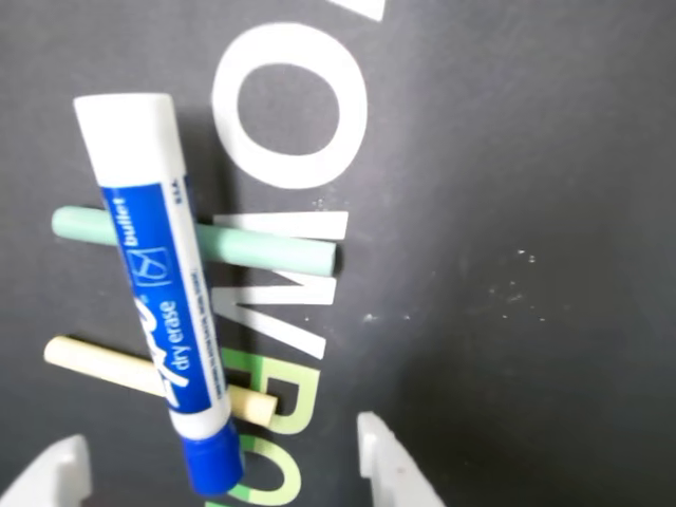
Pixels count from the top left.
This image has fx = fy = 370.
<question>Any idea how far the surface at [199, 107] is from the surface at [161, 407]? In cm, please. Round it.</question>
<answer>11 centimetres</answer>
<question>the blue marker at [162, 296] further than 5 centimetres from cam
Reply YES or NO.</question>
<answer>YES</answer>
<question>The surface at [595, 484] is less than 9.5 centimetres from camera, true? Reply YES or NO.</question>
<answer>NO</answer>
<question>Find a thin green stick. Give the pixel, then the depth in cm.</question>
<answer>[274, 249], 10 centimetres</answer>
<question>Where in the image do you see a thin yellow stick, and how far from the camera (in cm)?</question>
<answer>[95, 362], 12 centimetres</answer>
